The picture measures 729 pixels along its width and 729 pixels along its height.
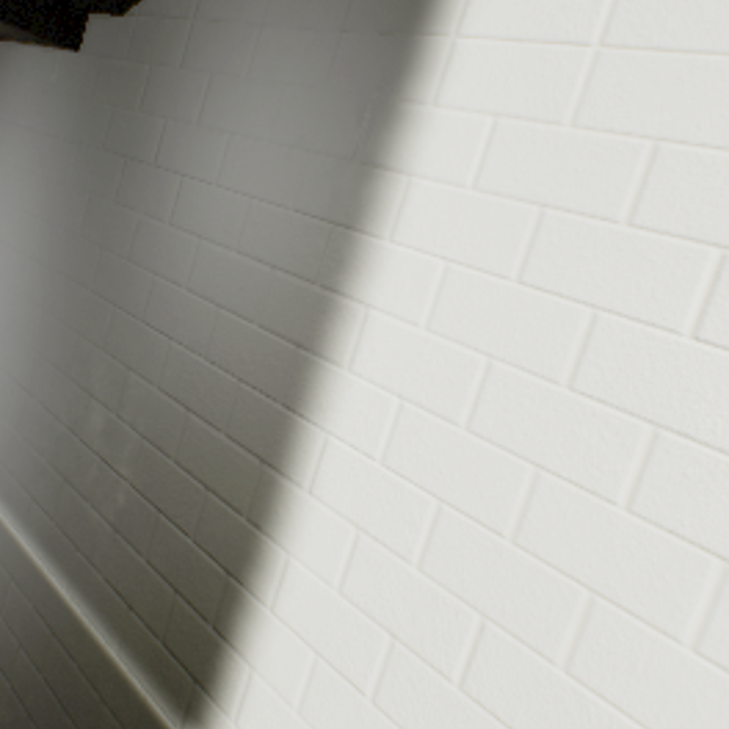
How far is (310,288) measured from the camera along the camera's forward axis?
2341 millimetres

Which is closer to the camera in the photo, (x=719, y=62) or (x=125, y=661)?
(x=719, y=62)

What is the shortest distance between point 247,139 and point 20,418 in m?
1.61

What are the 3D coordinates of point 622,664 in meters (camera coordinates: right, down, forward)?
(0.46, 0.54, 1.62)

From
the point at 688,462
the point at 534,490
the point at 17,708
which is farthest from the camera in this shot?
the point at 17,708

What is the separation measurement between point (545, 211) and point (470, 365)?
362 millimetres

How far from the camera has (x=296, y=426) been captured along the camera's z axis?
231cm

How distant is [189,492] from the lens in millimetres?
2615

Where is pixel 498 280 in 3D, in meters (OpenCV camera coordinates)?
(0.28, -0.18, 1.92)

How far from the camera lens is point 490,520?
73.1 inches

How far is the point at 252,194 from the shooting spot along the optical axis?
8.43 feet

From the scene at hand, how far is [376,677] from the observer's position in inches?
79.5

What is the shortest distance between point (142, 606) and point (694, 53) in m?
2.14

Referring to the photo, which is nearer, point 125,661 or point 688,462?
point 688,462

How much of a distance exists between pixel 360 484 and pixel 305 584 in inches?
12.3

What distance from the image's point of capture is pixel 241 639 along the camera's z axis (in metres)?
2.37

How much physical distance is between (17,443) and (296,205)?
176 cm

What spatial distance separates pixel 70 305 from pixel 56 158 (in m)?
0.67

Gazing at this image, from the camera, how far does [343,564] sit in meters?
2.13

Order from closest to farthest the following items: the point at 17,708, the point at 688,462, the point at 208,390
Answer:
the point at 688,462 < the point at 208,390 < the point at 17,708

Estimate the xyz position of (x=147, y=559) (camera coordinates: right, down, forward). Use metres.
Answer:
(-0.68, 0.61, 2.73)

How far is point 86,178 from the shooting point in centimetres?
332
